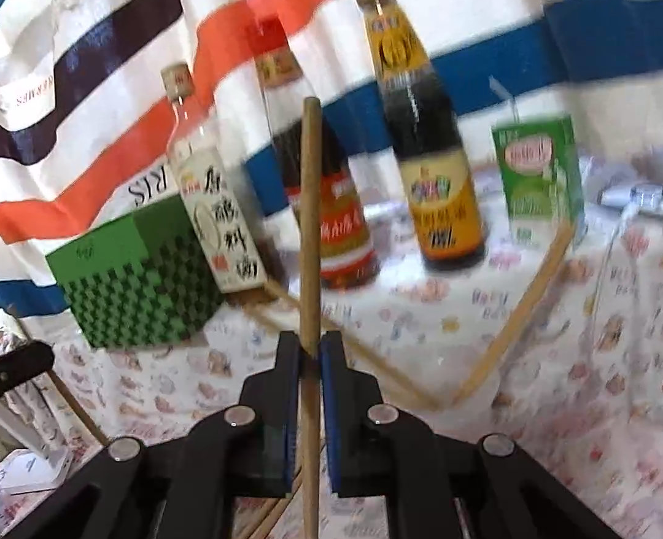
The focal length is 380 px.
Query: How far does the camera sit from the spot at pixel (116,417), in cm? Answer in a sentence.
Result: The depth of the spot at pixel (116,417) is 46 centimeters.
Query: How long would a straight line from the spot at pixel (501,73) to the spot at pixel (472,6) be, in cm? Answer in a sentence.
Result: The spot at pixel (501,73) and the spot at pixel (472,6) are 6 centimeters apart.
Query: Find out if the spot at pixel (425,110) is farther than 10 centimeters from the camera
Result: Yes.
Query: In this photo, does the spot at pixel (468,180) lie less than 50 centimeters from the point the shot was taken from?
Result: Yes.
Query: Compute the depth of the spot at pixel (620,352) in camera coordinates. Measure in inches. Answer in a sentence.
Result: Along the camera's viewing axis, the spot at pixel (620,352) is 11 inches out.
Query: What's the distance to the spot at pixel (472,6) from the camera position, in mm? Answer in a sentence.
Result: In this image, the depth of the spot at pixel (472,6) is roughly 249 millimeters.
